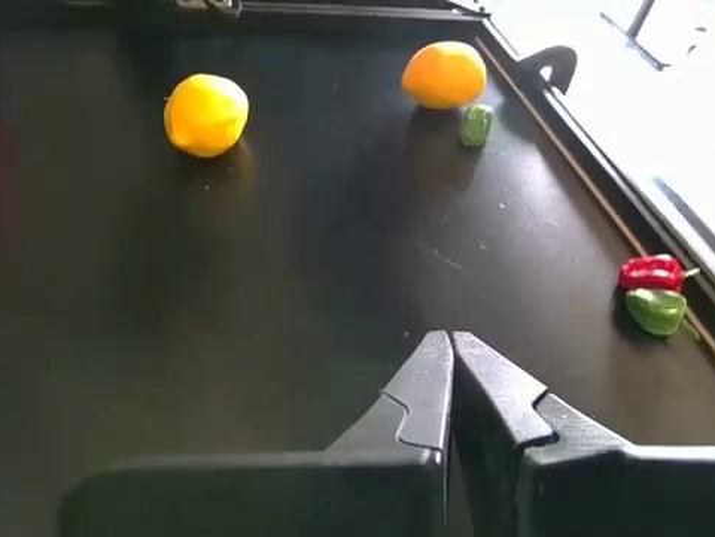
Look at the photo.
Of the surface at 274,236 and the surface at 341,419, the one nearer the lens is the surface at 341,419.
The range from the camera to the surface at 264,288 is 30 centimeters.
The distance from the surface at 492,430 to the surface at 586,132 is 43 centimeters.
